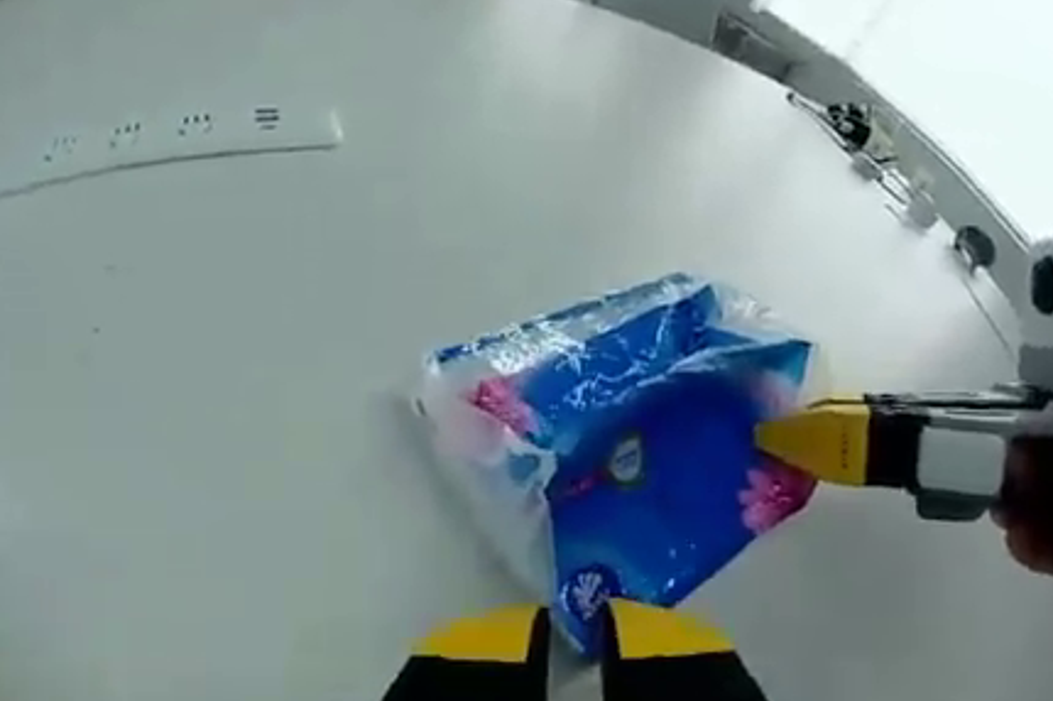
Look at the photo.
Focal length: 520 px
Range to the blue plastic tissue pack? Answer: 6.0 inches
